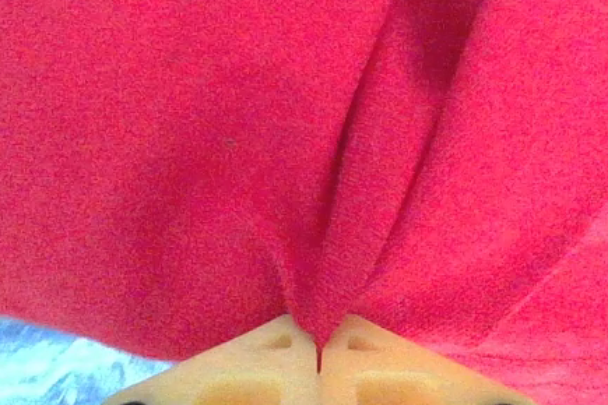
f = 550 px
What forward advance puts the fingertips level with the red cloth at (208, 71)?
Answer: 35 mm
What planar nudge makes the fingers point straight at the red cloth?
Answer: 22 mm to the left; 37 mm up
